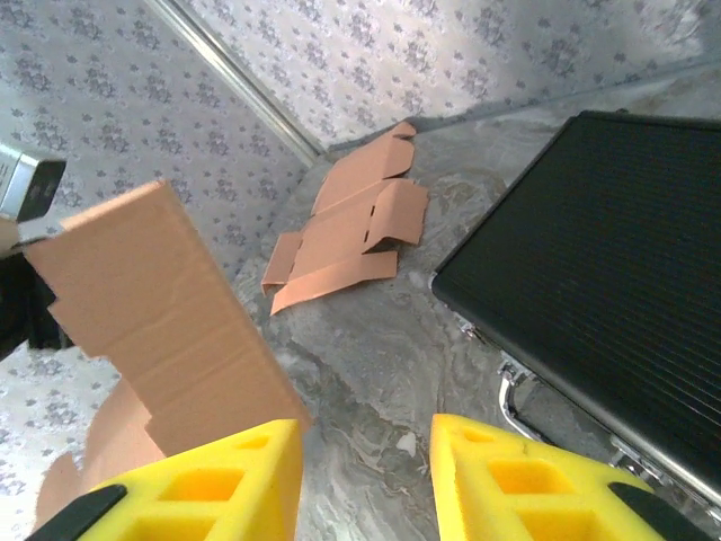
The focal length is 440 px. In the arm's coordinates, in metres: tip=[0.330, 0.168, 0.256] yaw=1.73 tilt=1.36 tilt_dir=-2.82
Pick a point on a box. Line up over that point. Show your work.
Box: at (158, 316)
Spot straight below the gripper: below the picture
Offset right in the picture: about -0.056 m
Offset up in the picture: about 0.045 m
Picture right, in the arm's axes = (cos(yaw), sin(yaw)) = (cos(1.73), sin(1.73)) = (-0.159, 0.987)
Picture up, in the arm's axes = (-sin(yaw), cos(yaw)) = (-0.987, -0.159)
Move = offset right * picture right + offset up * picture up = -0.056 * (-0.159, 0.987) + 0.045 * (-0.987, -0.159) = (-0.036, -0.062) m
New position = tip + move = (0.330, 0.168) + (-0.036, -0.062) = (0.294, 0.106) m
Length of the move = sqrt((-0.036)^2 + (-0.062)^2) = 0.072 m
Lined up before the move (within 0.02 m)? 0.072 >= 0.02, so no
